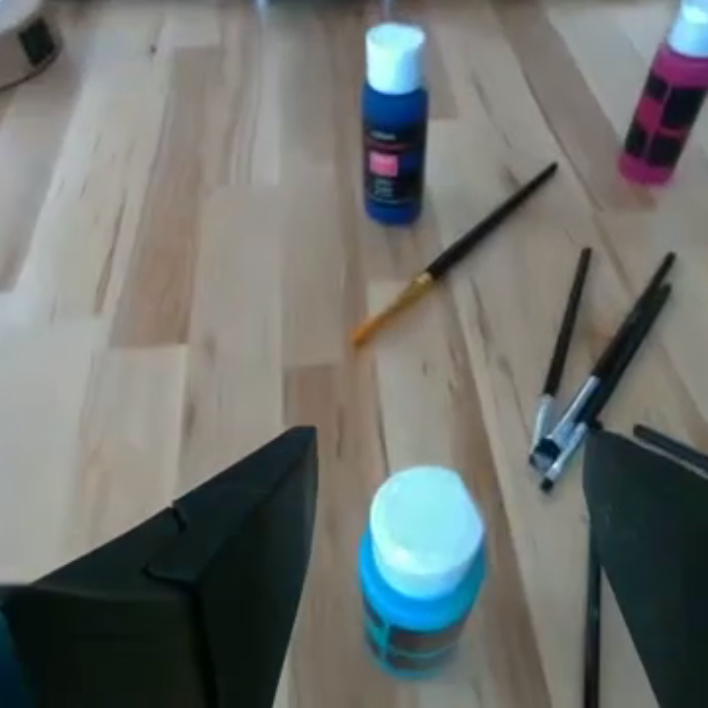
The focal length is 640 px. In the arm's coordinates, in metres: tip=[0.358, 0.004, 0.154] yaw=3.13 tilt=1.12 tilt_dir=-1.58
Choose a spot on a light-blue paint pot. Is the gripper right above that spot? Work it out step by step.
Light-blue paint pot: at (421, 567)
Going straight down, the gripper lands at: (449, 590)
Gap right in the picture ~ -0.006 m
Gap up in the picture ~ 0.004 m
Picture right, in the arm's axes = (cos(yaw), sin(yaw)) = (cos(3.13), sin(3.13)) = (-1.000, 0.012)
Picture up, in the arm's axes = (-sin(yaw), cos(yaw)) = (-0.012, -1.000)
Move = gap right * picture right + gap up * picture up = -0.006 * (-1.000, 0.012) + 0.004 * (-0.012, -1.000) = (0.006, -0.004) m
Target = tip + move = (0.358, 0.004) + (0.006, -0.004) = (0.364, 0.000) m
Length of the move = sqrt(0.006**2 + (-0.004)**2) = 0.007 m
Lined up (within 0.02 m)? 0.007 < 0.02, so yes
